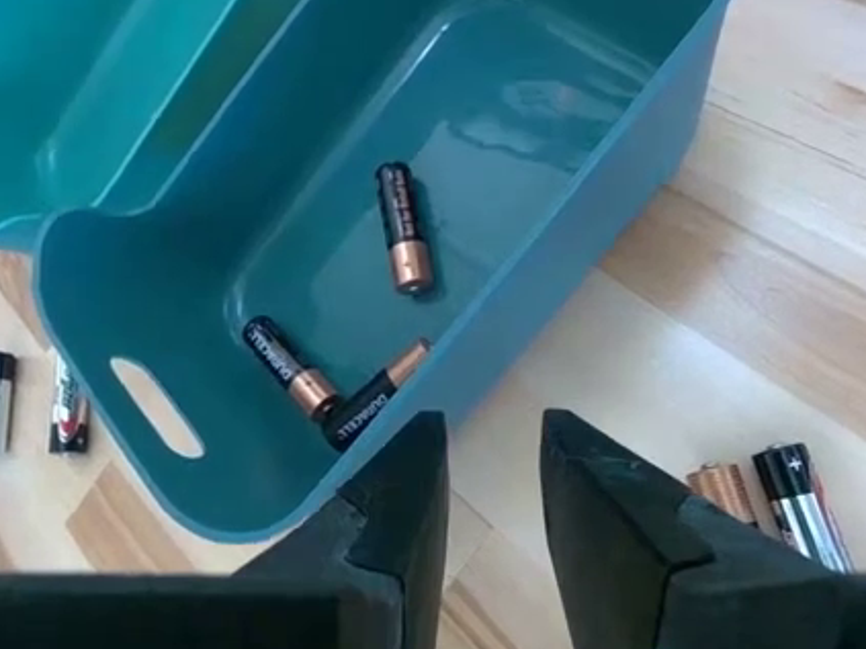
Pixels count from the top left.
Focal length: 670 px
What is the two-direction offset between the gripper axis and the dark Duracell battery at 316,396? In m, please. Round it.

The gripper should go 0.05 m to the left and 0.05 m down.

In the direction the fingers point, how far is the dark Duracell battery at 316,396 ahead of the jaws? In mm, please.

117 mm along the approach axis.

